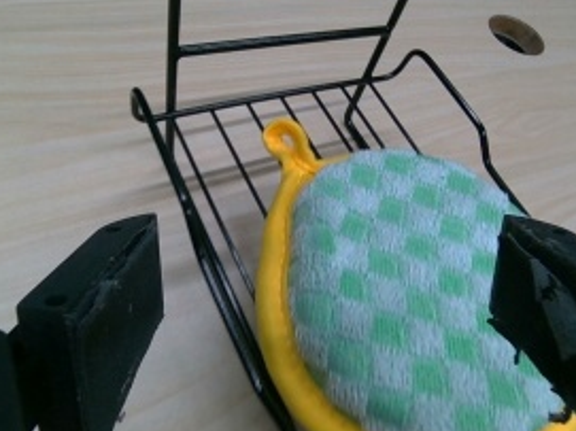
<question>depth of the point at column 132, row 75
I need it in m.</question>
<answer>0.248 metres</answer>
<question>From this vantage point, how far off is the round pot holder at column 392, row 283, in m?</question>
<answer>0.142 metres</answer>
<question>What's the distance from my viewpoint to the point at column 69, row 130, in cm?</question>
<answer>22.0 centimetres</answer>
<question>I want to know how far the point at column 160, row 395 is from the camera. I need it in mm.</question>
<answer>168 millimetres</answer>
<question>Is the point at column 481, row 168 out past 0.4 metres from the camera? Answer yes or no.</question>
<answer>no</answer>
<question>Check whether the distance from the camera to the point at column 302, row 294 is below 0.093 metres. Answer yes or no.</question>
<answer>no</answer>
